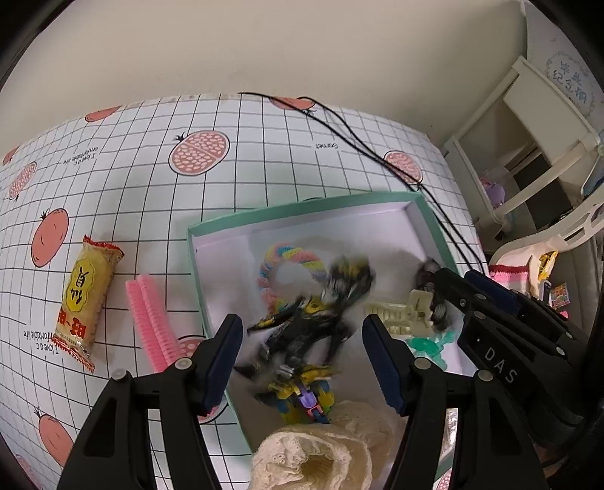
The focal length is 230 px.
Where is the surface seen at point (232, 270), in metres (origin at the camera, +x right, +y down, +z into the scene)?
(-0.052, 0.008, 0.173)

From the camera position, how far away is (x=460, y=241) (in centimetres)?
26.1

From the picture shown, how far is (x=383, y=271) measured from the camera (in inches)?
8.15

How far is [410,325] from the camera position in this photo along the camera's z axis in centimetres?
14.8

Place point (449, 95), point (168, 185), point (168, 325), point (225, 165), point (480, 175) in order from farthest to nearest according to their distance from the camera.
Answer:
point (480, 175)
point (449, 95)
point (225, 165)
point (168, 185)
point (168, 325)

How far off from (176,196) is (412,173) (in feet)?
0.949

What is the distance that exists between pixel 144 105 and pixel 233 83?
14.0cm

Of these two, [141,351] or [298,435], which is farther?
[141,351]

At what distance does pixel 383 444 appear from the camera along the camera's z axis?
5.36 inches

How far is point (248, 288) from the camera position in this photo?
0.172 meters

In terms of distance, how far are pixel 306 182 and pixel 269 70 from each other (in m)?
0.218

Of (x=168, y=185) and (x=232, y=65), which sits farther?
(x=232, y=65)

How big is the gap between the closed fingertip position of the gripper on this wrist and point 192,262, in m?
0.078

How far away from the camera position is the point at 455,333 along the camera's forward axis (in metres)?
0.192

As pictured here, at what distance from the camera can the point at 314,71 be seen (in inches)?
10.63

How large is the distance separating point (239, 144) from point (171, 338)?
7.85 inches

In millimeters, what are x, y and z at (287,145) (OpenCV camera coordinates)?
(-14, -127, 237)

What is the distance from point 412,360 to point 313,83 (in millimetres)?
386

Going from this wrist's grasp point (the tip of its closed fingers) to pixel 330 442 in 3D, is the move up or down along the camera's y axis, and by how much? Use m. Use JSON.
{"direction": "down", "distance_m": 0.062}

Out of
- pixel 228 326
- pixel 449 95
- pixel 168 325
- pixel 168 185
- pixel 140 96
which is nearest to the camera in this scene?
pixel 228 326

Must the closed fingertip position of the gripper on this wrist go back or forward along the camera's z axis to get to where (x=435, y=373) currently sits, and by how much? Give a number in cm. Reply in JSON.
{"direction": "back", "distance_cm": 6.3}

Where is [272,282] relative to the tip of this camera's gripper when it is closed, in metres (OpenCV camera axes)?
(-0.021, -0.017, 0.046)

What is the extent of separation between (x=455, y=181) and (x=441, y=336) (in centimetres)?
27.1

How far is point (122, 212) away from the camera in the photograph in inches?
6.50

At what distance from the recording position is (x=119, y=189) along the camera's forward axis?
0.171m

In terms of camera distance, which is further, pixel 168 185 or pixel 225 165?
pixel 225 165

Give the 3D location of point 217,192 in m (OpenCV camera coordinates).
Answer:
(-0.075, -0.061, 0.196)
